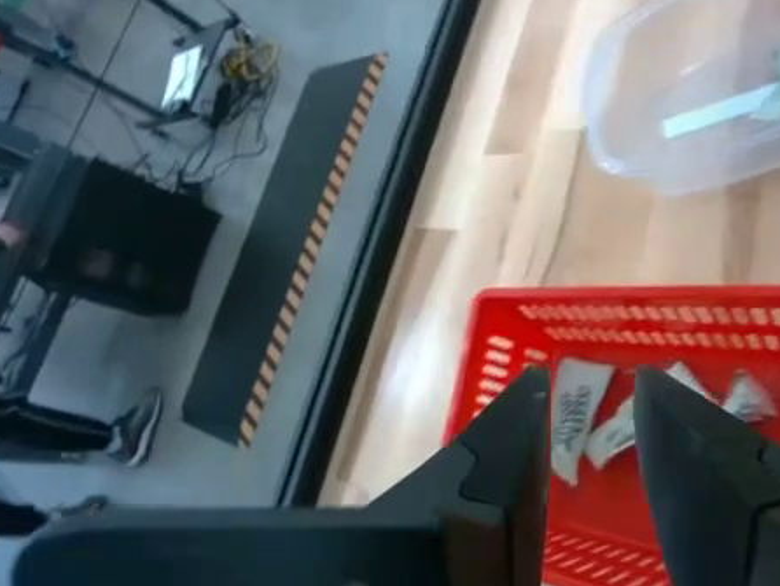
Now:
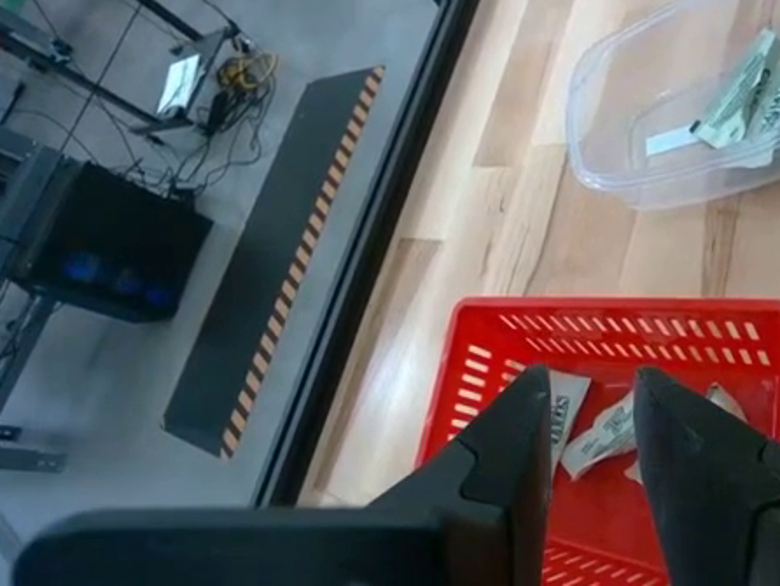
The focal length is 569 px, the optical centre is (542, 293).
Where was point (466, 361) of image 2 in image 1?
[486, 352]
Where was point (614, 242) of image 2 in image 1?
[633, 227]
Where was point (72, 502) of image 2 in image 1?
[95, 494]
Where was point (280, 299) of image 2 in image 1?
[291, 290]
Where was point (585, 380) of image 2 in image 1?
[607, 368]
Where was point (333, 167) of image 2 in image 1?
[339, 156]
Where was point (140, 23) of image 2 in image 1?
[141, 15]
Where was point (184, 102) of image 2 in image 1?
[188, 95]
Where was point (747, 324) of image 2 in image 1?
[773, 310]
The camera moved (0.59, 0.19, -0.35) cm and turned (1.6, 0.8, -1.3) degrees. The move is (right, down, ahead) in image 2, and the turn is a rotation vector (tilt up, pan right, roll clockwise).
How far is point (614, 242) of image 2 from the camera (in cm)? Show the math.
Same point in image 1: (633, 227)
Lens distortion: small
Without the rotation = (633, 227) rotated by (-1.6, -0.8, 1.3) degrees = (626, 245)
Parallax in x = 626 - 614 = 12 px
Pixels from centre = 626 - 542 = 84 px
Depth = (focal length · move right - pixels from centre · move ahead) / parallax = (569 · 0.59 - 84 · (-0.35)) / 12 = (335.71 - (-29.4)) / 12 = 365.11 / 12 = 30.4 cm
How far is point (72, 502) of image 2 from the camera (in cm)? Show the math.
Same point in image 1: (95, 494)
Lens distortion: small
Without the rotation = (95, 494) rotated by (-1.6, -0.8, 1.3) degrees = (73, 504)
Parallax in y = 504 - 502 = 2 px, too small to triangulate
Depth ≈ 201.4 cm
